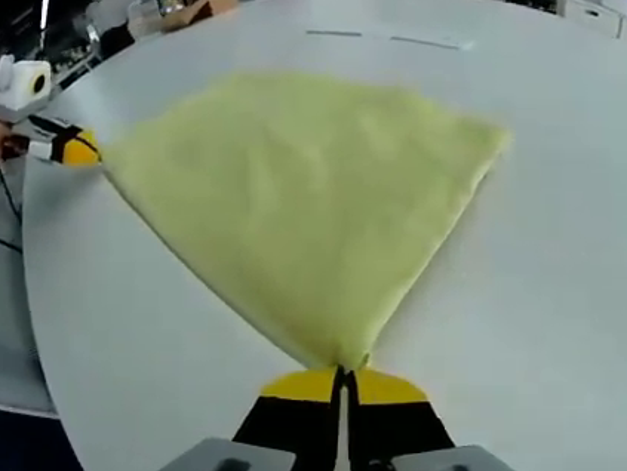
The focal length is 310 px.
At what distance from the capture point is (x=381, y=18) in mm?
486

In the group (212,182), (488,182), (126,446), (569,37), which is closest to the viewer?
(126,446)

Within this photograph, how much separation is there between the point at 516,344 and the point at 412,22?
542 millimetres

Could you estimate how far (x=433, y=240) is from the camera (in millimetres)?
154

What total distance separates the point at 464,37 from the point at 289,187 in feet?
1.301

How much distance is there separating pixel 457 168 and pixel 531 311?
0.103 meters

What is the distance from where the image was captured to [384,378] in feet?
0.314

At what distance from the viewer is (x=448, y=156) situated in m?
0.191

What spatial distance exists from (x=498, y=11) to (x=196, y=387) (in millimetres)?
842

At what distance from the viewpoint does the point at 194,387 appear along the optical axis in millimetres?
135

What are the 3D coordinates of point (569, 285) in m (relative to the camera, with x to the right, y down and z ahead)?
(0.133, 0.028, 0.122)

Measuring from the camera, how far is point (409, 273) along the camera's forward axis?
0.146 metres

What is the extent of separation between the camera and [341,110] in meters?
0.251

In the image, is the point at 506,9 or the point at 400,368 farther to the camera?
the point at 506,9

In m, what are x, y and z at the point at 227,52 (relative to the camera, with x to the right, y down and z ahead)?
(-0.166, -0.335, 0.496)

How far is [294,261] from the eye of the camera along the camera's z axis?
0.534 ft

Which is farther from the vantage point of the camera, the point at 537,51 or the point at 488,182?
the point at 537,51

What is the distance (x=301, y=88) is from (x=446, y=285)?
0.247 meters

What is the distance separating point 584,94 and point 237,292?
15.80 inches

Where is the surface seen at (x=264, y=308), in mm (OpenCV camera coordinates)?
(-24, 36, 151)

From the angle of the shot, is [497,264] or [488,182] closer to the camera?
[497,264]

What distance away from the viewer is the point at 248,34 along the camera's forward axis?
567 millimetres

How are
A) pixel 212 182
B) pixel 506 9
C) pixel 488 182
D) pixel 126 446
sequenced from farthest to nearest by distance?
pixel 506 9, pixel 212 182, pixel 488 182, pixel 126 446
